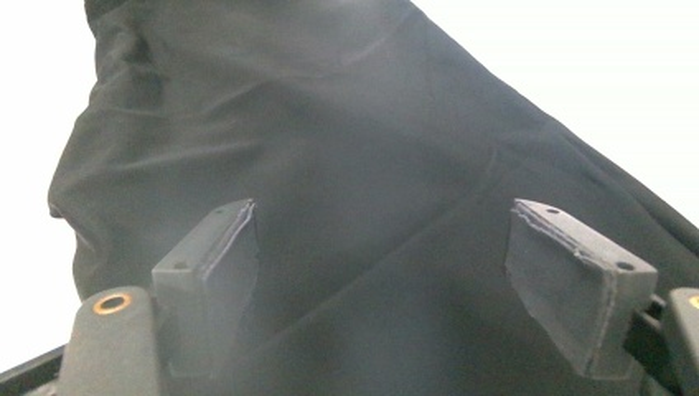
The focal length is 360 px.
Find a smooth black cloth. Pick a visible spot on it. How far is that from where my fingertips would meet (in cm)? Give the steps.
Where the fingertips would meet: pixel (377, 218), depth ≈ 11.2 cm
Smooth black cloth: pixel (330, 124), depth ≈ 17.7 cm
Ahead = object depth - fingertip depth = 17.7 - 11.2 = 6.5 cm
Right of the fingertips ≈ -1.8 cm
Down from the fingertips ≈ -4.2 cm
Total distance = √(ahead² + right² + down²) = √(6.5² + (-1.8)² + (-4.2)²) = 7.9 cm
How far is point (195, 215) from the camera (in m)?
0.160
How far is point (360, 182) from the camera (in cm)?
15.8
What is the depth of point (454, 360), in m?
0.118
